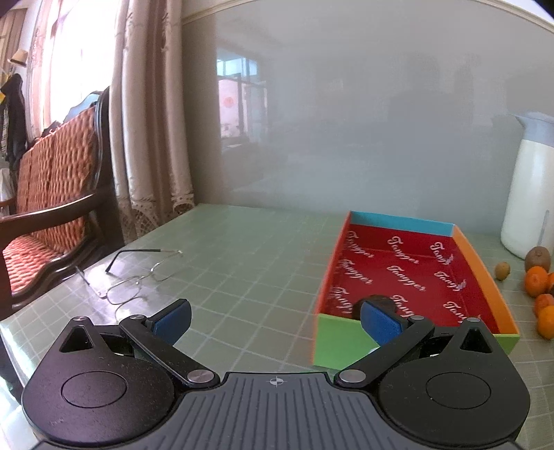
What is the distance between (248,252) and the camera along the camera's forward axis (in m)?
0.375

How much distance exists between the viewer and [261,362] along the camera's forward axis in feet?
0.643

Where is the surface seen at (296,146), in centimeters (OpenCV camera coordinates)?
(4.3, -19.8, 52.6)

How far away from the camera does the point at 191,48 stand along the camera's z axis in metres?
0.520

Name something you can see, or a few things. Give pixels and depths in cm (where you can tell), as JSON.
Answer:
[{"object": "red-lined box", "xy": [409, 273], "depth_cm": 30.4}, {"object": "wooden chair", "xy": [52, 193]}]

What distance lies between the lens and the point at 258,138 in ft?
1.815

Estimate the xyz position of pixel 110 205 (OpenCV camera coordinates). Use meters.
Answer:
(-0.464, -0.095, 0.612)

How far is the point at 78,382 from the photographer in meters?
0.045

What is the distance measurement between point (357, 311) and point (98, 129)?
79.3 centimetres

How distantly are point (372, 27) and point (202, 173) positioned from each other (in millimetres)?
543

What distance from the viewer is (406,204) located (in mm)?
479

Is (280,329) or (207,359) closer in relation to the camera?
(207,359)

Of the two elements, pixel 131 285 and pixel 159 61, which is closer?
pixel 131 285

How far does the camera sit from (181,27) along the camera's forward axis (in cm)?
45.6

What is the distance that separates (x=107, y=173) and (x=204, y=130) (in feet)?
1.044

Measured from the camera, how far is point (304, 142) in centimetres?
51.7

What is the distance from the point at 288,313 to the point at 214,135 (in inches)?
19.74

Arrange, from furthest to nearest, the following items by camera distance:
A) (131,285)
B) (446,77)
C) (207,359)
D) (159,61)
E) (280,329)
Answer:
(159,61)
(446,77)
(131,285)
(280,329)
(207,359)
